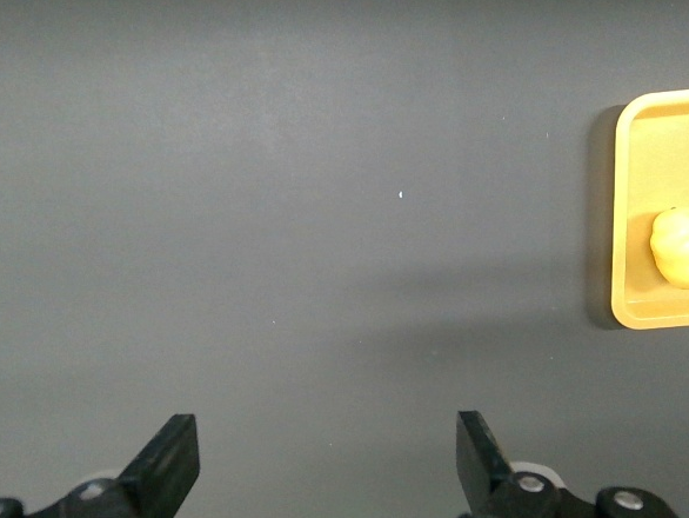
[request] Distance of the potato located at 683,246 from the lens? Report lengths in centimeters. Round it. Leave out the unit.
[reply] 48
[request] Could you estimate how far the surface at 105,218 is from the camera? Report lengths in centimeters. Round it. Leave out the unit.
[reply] 56
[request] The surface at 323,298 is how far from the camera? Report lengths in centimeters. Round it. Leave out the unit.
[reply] 56
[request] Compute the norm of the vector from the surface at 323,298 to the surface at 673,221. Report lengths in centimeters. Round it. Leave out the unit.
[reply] 40
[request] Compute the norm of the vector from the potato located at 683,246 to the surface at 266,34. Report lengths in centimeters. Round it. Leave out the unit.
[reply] 51
